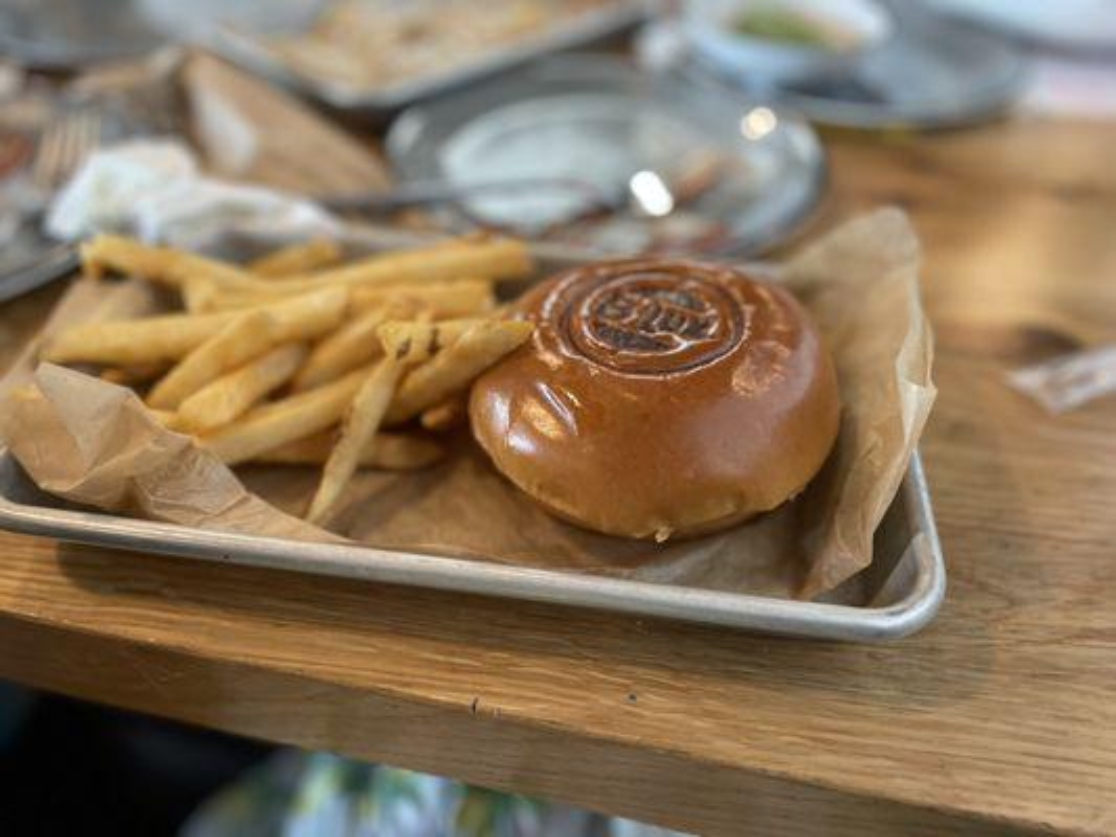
Along the camera's viewing axis, the shiny glazed bun at (x=658, y=400) is 47.9 centimetres out.
The silverware at (x=472, y=189) lies at a distance from the shiny glazed bun at (x=658, y=400) of about 22.3 centimetres.
A gripper closing on the shiny glazed bun at (x=658, y=400) needs an opening of about 11.0 centimetres.
The actual length of the metal plate in background at (x=612, y=151) is close to 20.5 centimetres.
The breadth of the french fry at (x=189, y=331) is about 1.2 centimetres.
The metal plate in background at (x=612, y=151) and the french fry at (x=189, y=331) are 30.0 centimetres apart.
The true length of the french fry at (x=189, y=331), not its pixel size, is 10.1 centimetres.
